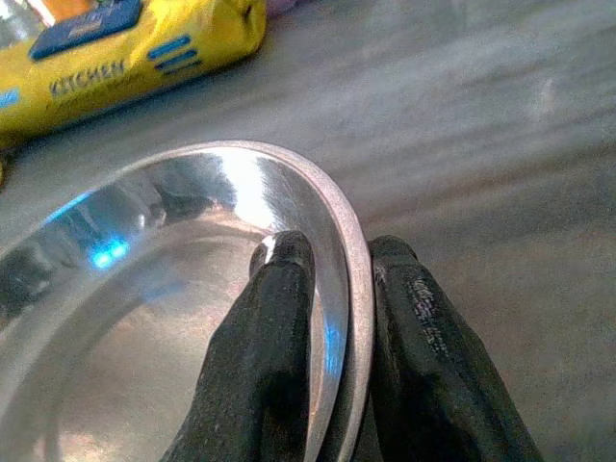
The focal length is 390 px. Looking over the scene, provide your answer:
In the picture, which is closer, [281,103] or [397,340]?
[397,340]

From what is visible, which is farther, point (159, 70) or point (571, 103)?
point (159, 70)

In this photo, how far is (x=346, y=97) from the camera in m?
0.193

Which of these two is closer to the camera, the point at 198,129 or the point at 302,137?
the point at 302,137

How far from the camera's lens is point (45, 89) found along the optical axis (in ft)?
0.917

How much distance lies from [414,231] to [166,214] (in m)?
0.111

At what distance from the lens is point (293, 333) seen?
0.064 m

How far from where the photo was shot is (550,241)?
0.103 metres

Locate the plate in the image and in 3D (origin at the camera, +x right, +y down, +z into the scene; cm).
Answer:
[172, 318], at (-5.4, 3.6, 15.4)

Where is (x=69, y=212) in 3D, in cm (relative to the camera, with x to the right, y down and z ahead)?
(-10.5, -0.6, 17.0)

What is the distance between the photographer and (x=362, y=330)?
7.5cm

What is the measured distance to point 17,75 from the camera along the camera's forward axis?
28.8 centimetres

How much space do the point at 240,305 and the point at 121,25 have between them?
0.297m

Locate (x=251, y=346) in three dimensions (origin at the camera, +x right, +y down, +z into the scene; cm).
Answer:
(-0.9, 1.9, 6.2)

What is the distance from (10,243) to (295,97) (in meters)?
0.148

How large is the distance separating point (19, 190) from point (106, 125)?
0.232 ft

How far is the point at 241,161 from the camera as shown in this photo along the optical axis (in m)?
0.151

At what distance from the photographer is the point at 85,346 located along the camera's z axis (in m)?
0.160
